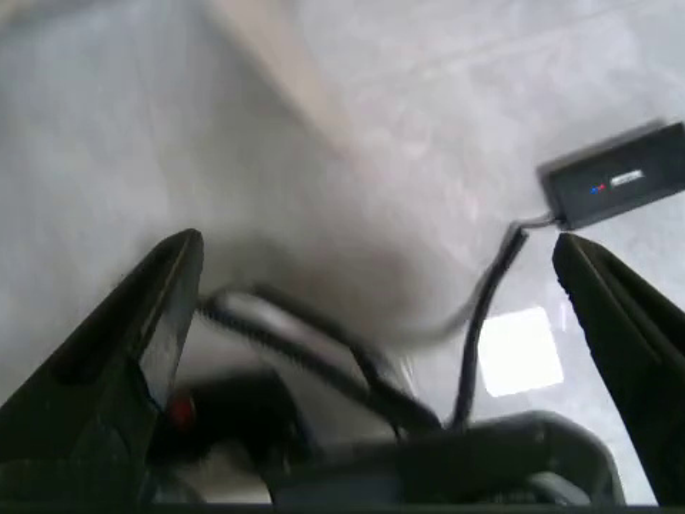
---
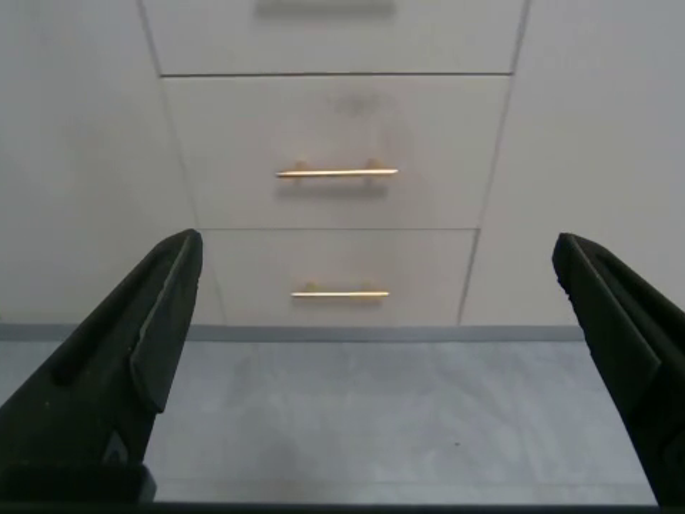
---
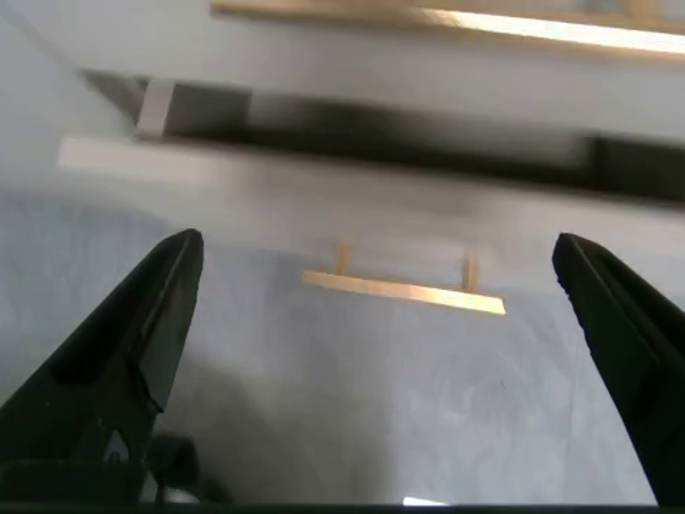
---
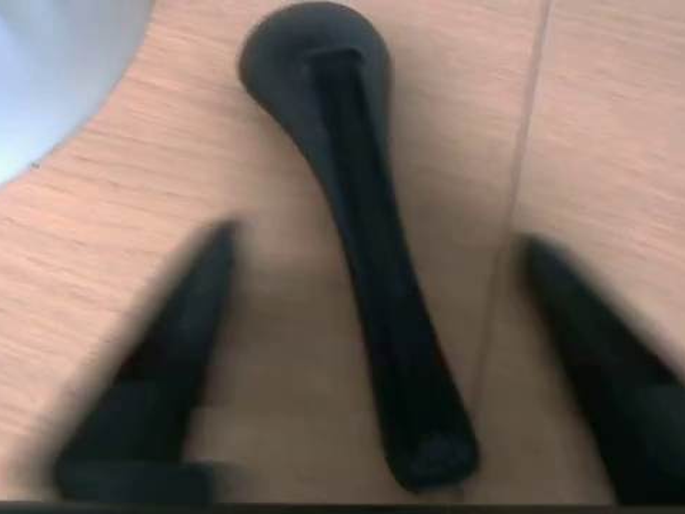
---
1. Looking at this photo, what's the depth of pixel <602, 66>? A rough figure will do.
0.17 m.
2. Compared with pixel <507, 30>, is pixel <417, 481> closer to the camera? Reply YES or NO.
YES.
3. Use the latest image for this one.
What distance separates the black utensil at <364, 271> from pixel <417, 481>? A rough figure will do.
0.06 m.
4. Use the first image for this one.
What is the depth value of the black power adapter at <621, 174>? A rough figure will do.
0.69 m.
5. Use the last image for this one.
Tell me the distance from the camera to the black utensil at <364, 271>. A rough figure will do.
0.13 m.
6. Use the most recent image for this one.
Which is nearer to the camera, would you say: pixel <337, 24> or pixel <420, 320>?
Pixel <420, 320>.
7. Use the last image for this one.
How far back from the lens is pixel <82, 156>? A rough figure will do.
0.15 m.
